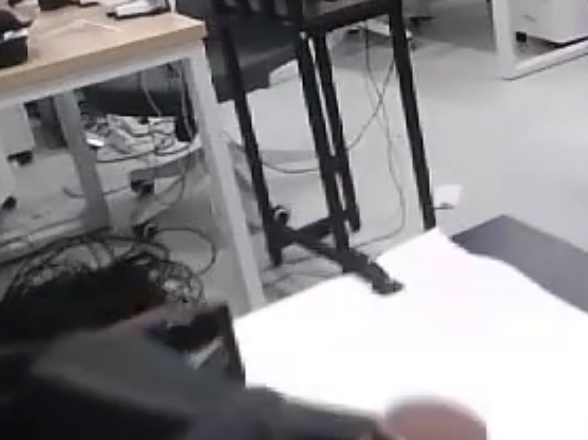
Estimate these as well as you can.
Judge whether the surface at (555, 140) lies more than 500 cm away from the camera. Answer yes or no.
No.
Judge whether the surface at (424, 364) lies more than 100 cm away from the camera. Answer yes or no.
No.
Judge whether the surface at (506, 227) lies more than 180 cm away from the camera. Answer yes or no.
No.
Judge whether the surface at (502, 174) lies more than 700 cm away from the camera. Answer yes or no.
No.
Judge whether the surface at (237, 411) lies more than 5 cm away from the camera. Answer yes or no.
Yes.
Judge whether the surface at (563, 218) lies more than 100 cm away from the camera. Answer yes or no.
Yes.
